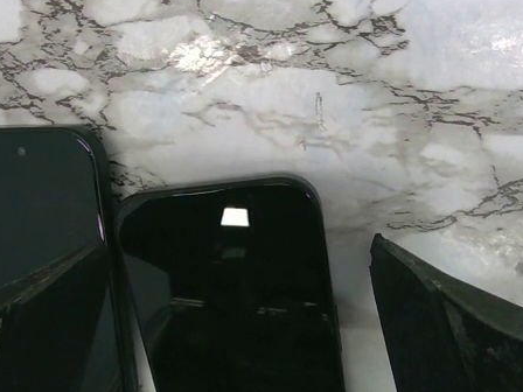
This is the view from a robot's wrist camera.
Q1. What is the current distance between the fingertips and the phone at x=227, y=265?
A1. 0.3 inches in a straight line.

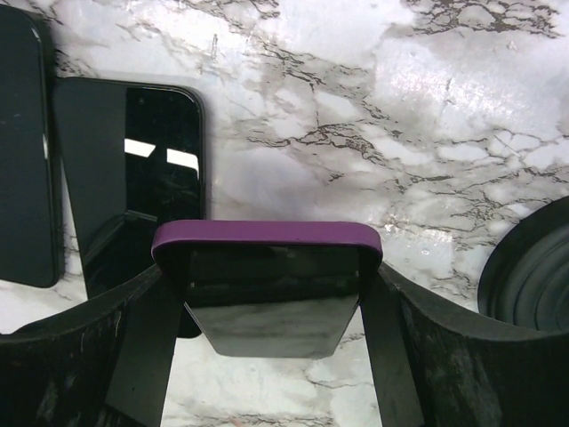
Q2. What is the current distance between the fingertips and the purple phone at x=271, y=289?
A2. 1.0 inches in a straight line.

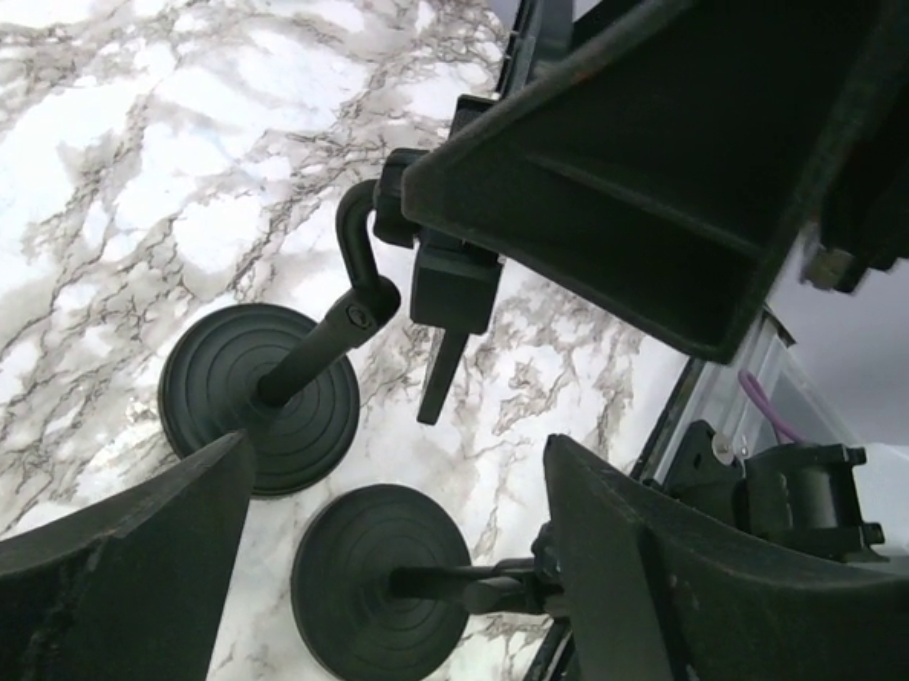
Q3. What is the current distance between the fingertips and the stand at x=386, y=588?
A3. 8.2 inches in a straight line.

